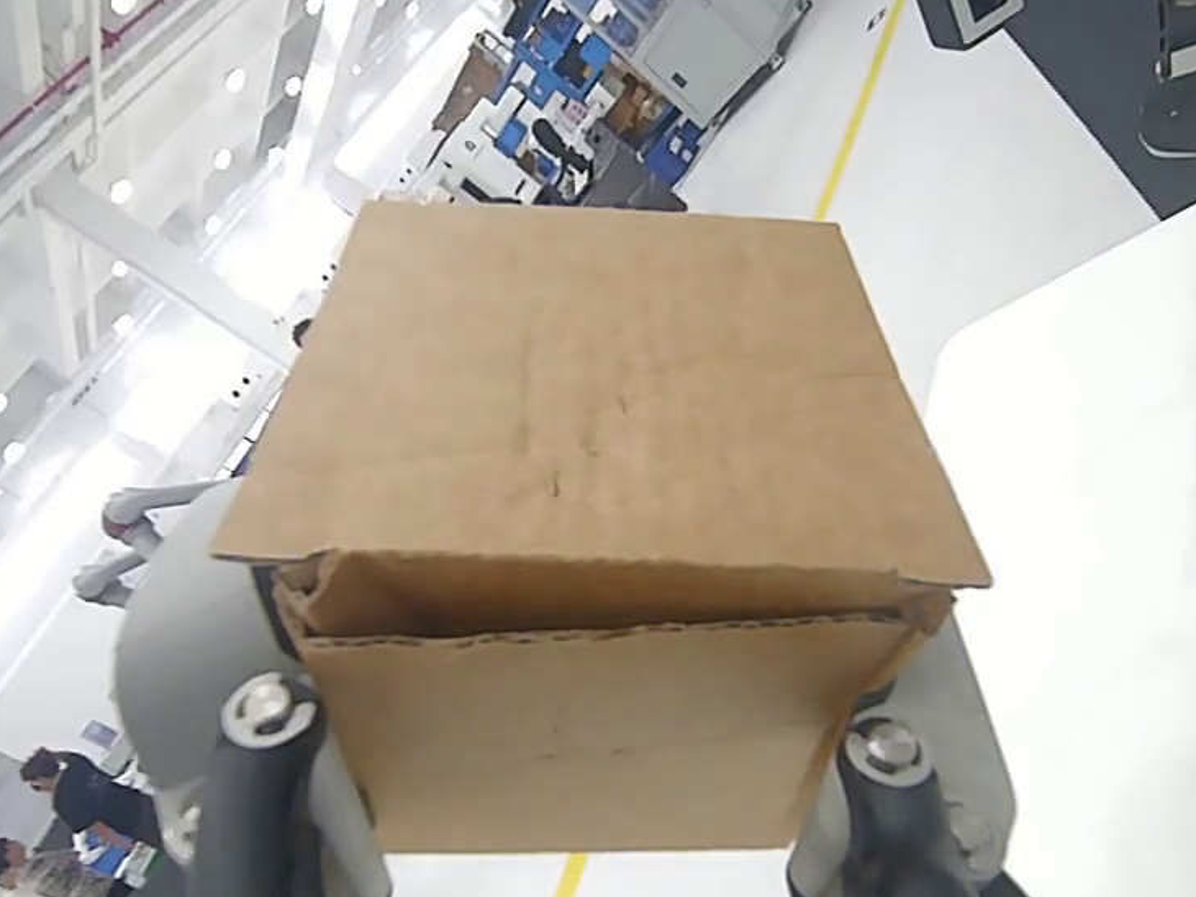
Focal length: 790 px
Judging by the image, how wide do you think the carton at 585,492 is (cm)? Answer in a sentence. It's about 8.0 centimetres across.
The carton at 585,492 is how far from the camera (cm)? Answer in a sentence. The camera is 8.5 centimetres from the carton at 585,492.
